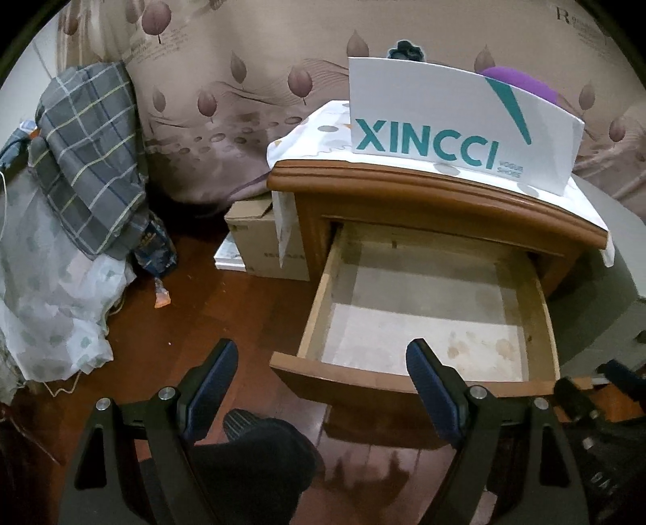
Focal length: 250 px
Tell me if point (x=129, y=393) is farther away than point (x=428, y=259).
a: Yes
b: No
a

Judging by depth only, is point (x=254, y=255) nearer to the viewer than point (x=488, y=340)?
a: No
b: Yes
a

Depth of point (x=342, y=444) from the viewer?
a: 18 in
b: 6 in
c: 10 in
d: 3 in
a

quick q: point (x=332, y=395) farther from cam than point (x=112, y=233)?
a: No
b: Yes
a

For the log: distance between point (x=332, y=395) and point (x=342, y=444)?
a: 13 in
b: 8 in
a

